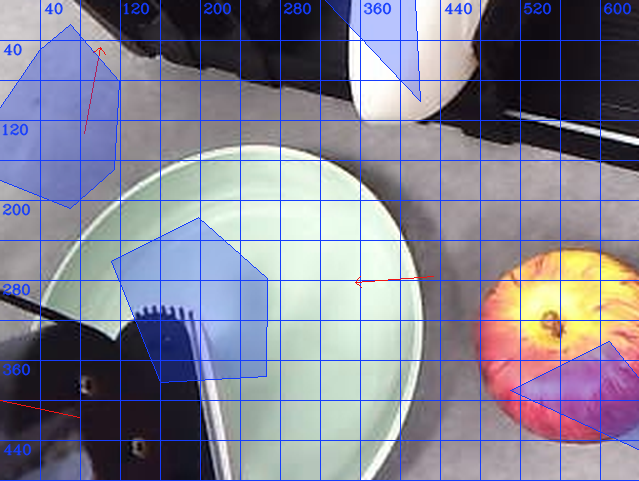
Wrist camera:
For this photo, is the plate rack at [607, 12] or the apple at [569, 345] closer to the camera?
apple
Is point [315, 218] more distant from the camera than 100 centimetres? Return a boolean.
False
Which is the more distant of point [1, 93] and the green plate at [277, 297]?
point [1, 93]
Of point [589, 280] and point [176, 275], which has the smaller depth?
point [589, 280]
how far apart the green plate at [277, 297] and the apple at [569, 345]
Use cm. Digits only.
17.0
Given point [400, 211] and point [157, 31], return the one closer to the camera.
point [400, 211]
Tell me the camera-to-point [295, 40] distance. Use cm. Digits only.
52.4
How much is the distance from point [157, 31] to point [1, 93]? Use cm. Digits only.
11.9
